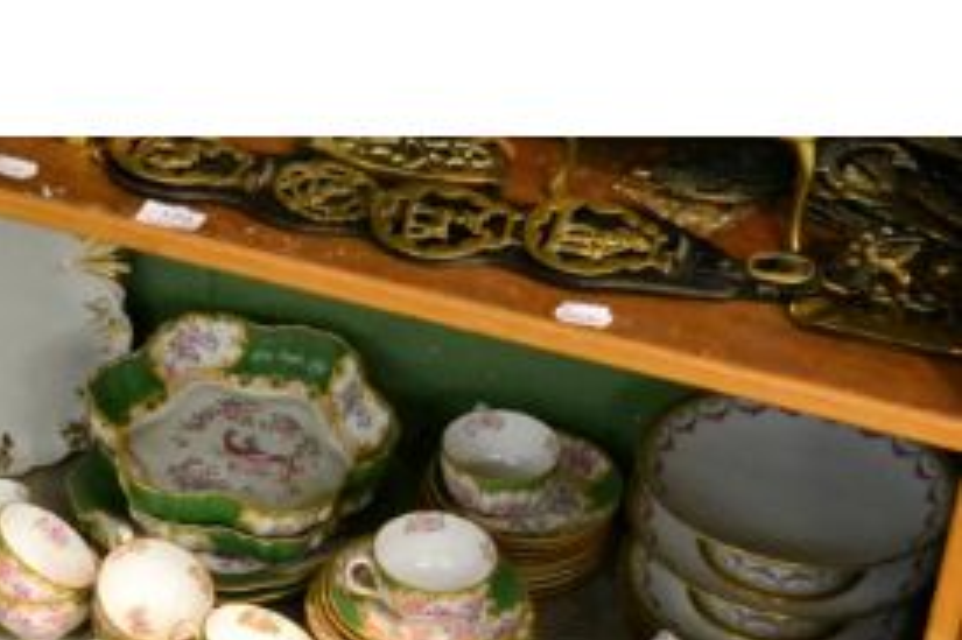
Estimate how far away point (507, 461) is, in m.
2.773
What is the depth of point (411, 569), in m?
2.588
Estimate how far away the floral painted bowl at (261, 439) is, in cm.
282.4
